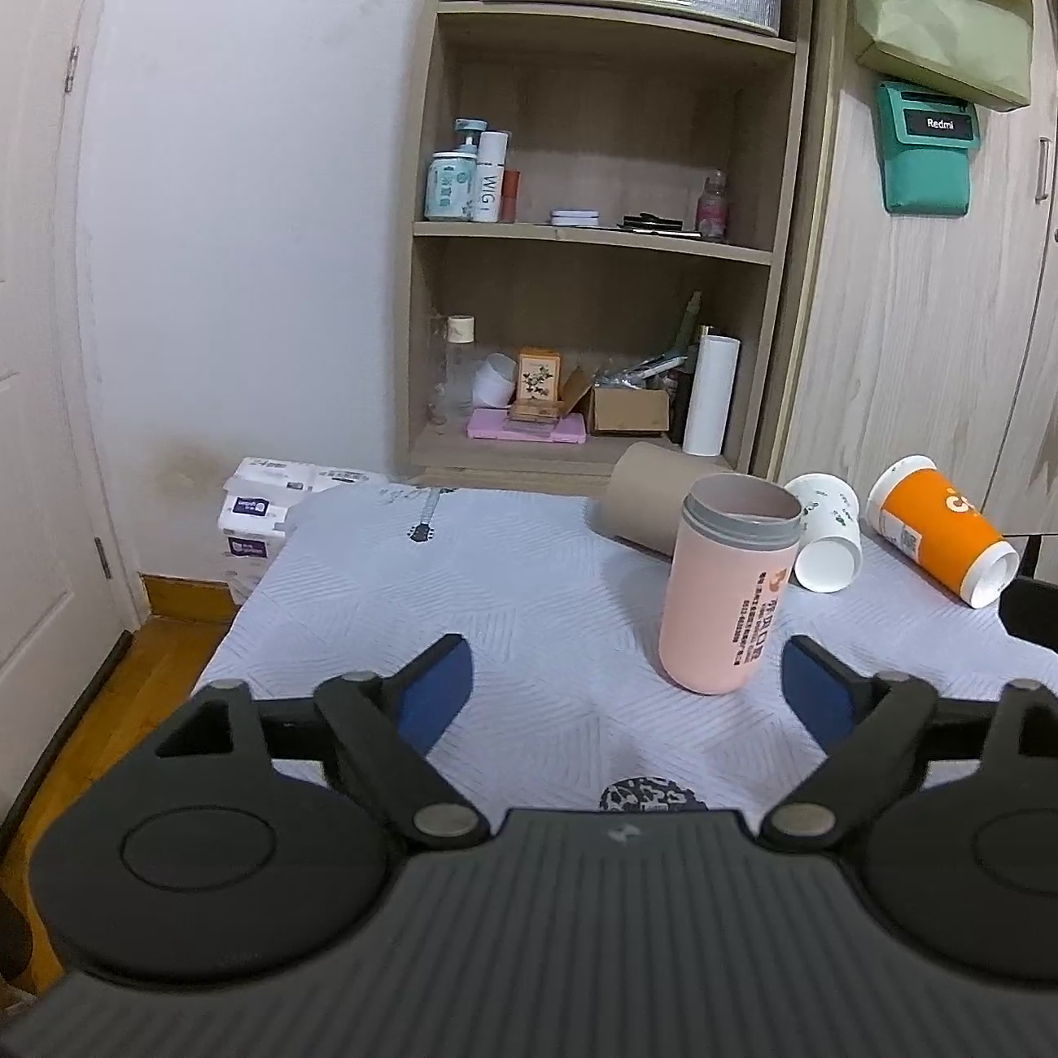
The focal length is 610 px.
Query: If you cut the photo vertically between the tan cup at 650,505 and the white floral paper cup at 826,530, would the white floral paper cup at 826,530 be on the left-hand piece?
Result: no
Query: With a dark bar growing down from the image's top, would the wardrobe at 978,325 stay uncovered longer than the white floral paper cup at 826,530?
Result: no
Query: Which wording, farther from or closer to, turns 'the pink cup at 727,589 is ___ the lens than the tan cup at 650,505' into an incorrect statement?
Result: farther from
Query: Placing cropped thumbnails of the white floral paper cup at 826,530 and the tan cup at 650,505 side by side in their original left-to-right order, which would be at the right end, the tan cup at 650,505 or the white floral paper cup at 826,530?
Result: the white floral paper cup
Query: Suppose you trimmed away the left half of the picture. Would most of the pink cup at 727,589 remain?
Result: yes
